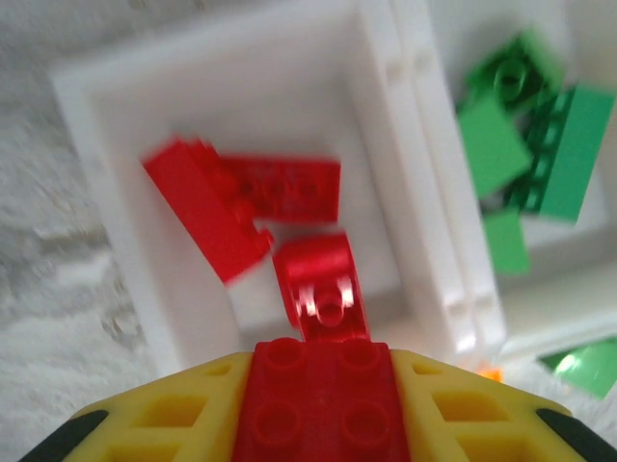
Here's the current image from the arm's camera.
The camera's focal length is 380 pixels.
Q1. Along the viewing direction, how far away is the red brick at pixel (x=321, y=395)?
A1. 2.9 inches, roughly.

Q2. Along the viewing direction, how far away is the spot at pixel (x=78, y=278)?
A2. 8.7 inches, roughly.

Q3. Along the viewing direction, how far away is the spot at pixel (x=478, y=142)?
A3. 6.8 inches, roughly.

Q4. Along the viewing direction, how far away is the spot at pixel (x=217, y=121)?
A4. 8.1 inches, roughly.

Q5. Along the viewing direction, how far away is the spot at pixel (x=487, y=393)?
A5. 2.7 inches, roughly.

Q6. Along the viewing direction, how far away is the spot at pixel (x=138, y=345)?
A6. 8.9 inches, roughly.

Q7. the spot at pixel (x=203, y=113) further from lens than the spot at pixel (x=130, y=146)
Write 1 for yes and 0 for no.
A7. 1

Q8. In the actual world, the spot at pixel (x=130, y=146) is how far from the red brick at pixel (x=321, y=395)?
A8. Looks like 5.1 inches.

